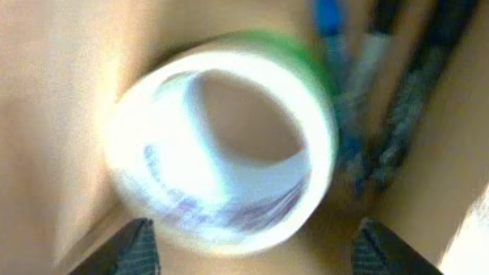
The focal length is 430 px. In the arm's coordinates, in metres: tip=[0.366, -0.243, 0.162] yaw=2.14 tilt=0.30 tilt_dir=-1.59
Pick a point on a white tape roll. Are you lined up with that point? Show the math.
White tape roll: pixel (228, 201)
Spot straight below the gripper: (313, 116)
Gap right in the picture ≈ -0.046 m
Gap up in the picture ≈ -0.061 m
Picture right, in the arm's axes = (cos(yaw), sin(yaw)) = (cos(2.14), sin(2.14)) = (-0.539, 0.842)
Picture up, in the arm's axes = (-sin(yaw), cos(yaw)) = (-0.842, -0.539)
Move = gap right × picture right + gap up × picture up = -0.046 × (-0.539, 0.842) + (-0.061) × (-0.842, -0.539) = (0.076, -0.006) m
New position = tip + move = (0.366, -0.243) + (0.076, -0.006) = (0.442, -0.249) m
Distance to move = √(0.076² + (-0.006)²) = 0.076 m
Lined up (within 0.02 m)? 0.076 ≥ 0.02, so no
